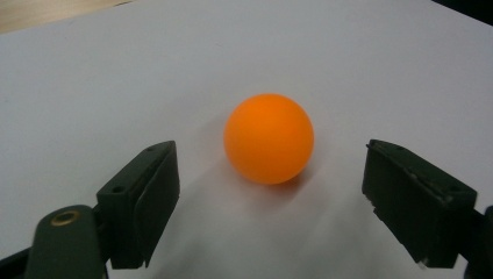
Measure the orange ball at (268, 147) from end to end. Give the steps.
Real size ~ 3.8 cm
Edge pixels: (268, 93), (268, 184)
Apparent size = 184 - 93 = 91 px
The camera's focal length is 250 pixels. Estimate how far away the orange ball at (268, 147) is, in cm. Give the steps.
Depth = focal length * real size / apparent size = 250 * 3.8 / 91 = 10.4 cm
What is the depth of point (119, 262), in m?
0.065
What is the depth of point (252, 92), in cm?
15.8
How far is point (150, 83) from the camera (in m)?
0.154
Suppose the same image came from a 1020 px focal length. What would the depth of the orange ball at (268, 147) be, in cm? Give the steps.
Depth = focal length * real size / apparent size = 1020 * 3.8 / 91 = 42.6 cm
